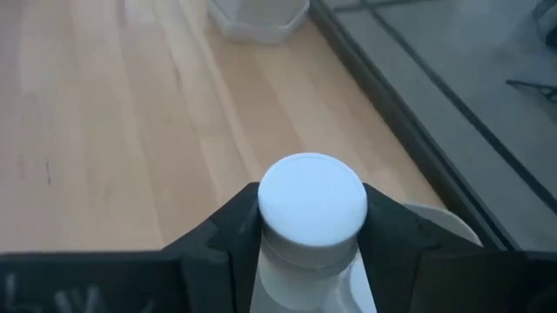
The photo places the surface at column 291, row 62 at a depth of 13.2 inches.
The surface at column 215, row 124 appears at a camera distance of 10.9 inches.
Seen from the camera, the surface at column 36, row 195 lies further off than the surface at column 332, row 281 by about 4.4 inches.
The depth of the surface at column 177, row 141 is 10.3 inches.
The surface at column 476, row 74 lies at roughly 72.5 inches from the camera.
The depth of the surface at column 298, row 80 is 12.7 inches.
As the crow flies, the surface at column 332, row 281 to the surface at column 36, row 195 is 9.4 inches.
